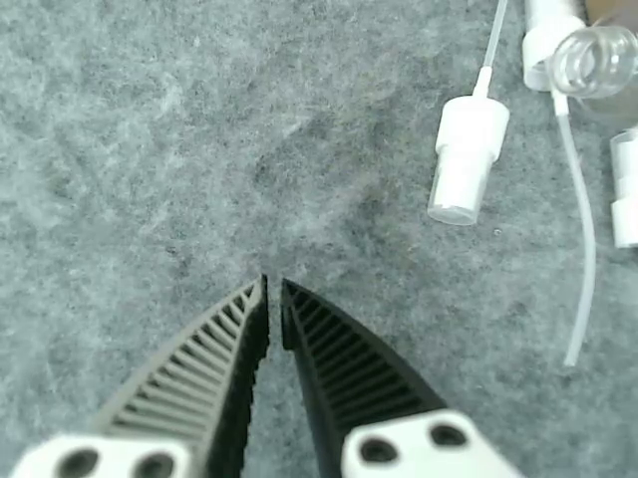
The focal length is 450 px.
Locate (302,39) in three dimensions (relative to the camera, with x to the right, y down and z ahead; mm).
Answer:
(-6, -76, 169)

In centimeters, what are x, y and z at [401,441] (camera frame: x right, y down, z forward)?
(1.4, 3.3, 7.4)

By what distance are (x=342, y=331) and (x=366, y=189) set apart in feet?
0.207

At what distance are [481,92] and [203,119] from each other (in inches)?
3.99

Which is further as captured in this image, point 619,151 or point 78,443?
point 619,151

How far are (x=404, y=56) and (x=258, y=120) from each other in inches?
2.39

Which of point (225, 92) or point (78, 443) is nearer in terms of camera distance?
point (78, 443)

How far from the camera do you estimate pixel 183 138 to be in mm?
158

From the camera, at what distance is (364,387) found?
9.2cm

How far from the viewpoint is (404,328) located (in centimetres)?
15.0

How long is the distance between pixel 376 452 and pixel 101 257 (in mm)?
114

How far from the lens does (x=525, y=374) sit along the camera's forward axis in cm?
14.9

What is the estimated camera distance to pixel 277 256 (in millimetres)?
152

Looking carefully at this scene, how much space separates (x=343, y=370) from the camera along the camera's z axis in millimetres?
96

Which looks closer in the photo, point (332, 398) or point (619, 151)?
point (332, 398)

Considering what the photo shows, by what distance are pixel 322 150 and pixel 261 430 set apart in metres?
0.096

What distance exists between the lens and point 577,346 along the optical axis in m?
0.152

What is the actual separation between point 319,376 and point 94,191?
0.106 meters

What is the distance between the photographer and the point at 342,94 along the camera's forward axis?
0.165m

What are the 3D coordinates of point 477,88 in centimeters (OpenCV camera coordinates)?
(5.9, -5.7, 16.6)

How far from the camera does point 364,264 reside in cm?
15.4
